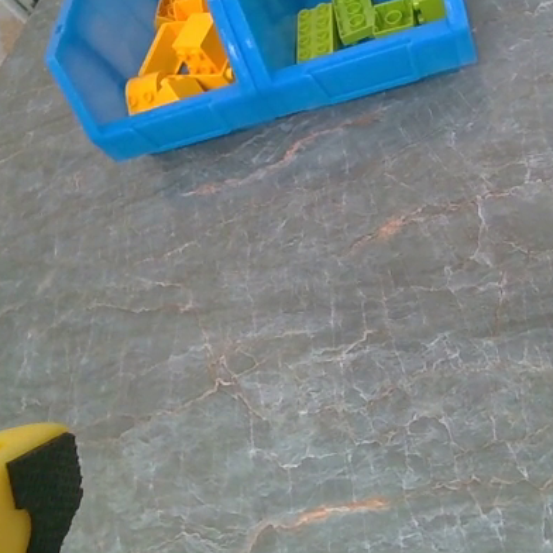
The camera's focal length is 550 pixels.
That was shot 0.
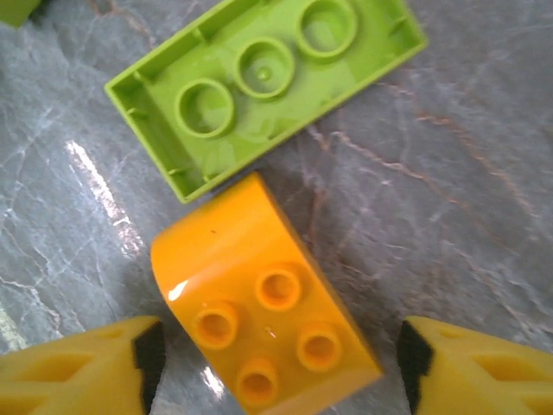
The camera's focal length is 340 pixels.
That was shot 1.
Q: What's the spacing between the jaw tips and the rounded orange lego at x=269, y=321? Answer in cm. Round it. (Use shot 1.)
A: Around 2 centimetres.
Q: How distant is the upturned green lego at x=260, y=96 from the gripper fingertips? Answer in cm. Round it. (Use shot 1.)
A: Around 6 centimetres.
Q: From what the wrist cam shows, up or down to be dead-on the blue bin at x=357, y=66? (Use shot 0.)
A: Up.
